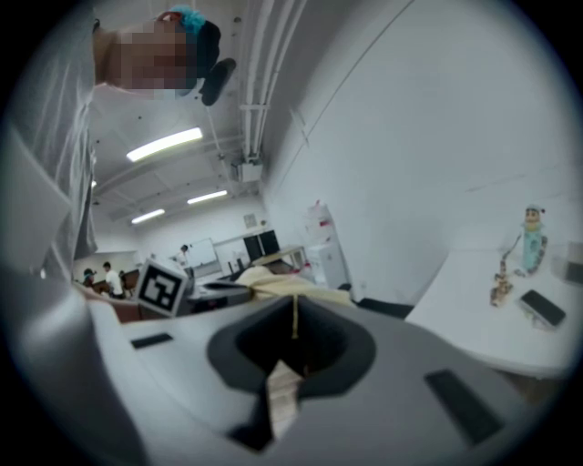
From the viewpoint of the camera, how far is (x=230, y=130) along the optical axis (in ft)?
8.230

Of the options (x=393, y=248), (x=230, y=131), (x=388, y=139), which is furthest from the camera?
(x=230, y=131)

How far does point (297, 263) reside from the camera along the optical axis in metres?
3.556

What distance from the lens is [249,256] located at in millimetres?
2414

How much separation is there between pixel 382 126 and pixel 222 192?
4.442 m

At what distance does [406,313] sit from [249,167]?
3.651 meters

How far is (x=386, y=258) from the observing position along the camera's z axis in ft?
3.247

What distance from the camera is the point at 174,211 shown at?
400.1 centimetres

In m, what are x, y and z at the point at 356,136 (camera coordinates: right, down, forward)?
(0.485, -0.726, 0.907)

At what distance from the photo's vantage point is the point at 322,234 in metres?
1.566

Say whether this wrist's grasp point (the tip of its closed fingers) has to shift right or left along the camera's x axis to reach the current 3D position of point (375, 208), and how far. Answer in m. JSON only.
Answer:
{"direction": "right", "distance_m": 0.639}

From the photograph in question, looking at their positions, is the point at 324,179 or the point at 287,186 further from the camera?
the point at 287,186

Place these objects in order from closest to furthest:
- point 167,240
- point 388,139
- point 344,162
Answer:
point 388,139
point 344,162
point 167,240

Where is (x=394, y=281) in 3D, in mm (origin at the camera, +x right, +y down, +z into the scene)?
(826, 437, 946)

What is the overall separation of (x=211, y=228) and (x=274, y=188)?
294.2cm

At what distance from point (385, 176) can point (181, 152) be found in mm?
3803

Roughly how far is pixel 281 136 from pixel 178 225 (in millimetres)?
4751

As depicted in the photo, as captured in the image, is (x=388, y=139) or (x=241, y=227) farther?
(x=241, y=227)

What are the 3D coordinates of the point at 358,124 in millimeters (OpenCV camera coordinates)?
(485, -803, 841)

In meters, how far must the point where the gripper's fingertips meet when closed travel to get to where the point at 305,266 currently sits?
2.272

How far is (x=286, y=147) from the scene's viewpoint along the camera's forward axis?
6.909 feet

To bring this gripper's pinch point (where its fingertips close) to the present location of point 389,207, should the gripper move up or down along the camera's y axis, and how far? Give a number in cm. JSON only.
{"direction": "up", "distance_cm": 20.4}

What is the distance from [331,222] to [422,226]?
987mm

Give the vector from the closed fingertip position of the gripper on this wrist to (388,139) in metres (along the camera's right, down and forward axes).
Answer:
(0.613, -0.633, 0.586)

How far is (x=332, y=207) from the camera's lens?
59.28 inches

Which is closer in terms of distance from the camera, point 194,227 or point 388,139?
point 388,139

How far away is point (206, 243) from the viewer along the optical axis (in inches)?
178.99
